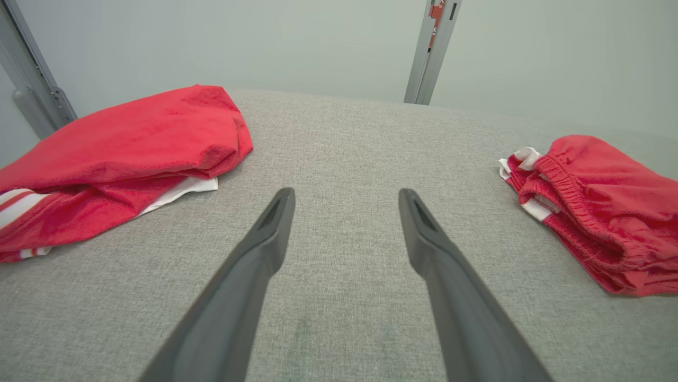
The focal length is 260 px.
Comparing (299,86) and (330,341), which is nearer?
(330,341)

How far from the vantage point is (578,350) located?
15.3 centimetres

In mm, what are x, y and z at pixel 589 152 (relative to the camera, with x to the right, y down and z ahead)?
(240, -30, 238)

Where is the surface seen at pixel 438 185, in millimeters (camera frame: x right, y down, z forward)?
(96, 2, 249)

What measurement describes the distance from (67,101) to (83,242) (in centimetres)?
81.4

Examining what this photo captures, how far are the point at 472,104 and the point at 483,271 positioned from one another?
2.161ft

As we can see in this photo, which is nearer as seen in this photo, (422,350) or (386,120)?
(422,350)

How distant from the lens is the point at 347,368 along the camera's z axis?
140 mm

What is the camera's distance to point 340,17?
1.924 ft

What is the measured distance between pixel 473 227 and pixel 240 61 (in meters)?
0.651

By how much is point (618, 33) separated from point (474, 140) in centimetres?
68.9

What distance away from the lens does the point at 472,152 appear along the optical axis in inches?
11.79

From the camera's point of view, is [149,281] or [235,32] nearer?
[149,281]

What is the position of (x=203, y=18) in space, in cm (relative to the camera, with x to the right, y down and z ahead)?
(-31.0, -37.8, 57.6)

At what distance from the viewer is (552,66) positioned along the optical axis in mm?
653

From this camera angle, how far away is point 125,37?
590 millimetres

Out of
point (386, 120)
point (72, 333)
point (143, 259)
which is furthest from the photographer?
point (386, 120)

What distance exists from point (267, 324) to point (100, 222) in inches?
5.86

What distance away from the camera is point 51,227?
16.4cm

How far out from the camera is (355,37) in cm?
61.3

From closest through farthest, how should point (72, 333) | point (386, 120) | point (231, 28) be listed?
point (72, 333) < point (386, 120) < point (231, 28)

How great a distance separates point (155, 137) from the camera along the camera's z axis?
0.209 m

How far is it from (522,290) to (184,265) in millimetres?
234
